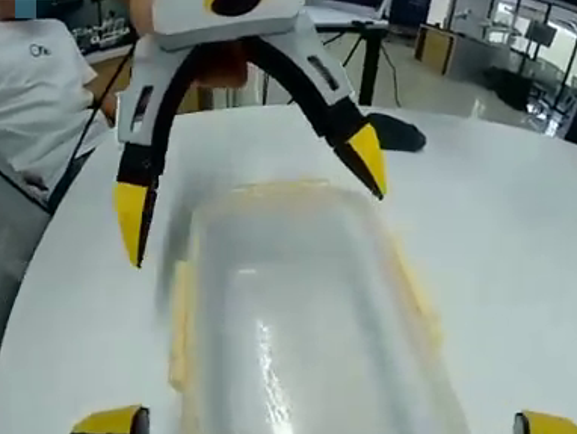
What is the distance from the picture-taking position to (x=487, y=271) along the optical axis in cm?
24.8

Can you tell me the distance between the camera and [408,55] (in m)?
4.898

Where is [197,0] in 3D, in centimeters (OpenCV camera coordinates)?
(-4.7, -10.6, 12.4)

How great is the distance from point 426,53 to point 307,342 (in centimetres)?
519.5

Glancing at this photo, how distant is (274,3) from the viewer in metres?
0.137

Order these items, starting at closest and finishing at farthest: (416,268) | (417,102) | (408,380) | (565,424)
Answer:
(565,424), (408,380), (416,268), (417,102)

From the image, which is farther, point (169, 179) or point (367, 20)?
point (367, 20)

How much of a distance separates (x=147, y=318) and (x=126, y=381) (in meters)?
0.052

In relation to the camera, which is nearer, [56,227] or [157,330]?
[157,330]

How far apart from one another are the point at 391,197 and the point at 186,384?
273 millimetres

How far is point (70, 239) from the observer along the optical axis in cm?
27.4

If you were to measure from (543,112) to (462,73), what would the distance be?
1.413 m

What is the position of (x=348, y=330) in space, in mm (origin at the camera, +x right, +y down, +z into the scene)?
(40, 77, 203)

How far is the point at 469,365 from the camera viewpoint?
0.180 meters

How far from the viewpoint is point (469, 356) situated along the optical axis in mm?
186

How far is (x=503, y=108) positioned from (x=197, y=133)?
14.371 feet

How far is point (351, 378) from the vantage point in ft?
0.576

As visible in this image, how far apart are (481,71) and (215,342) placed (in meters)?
5.285

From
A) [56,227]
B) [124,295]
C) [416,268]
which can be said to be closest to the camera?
[124,295]

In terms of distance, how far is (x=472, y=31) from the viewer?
3.962 metres

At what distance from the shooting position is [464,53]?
12.248 feet

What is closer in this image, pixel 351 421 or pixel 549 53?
pixel 351 421

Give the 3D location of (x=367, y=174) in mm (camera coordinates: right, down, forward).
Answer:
(52, -29, 204)
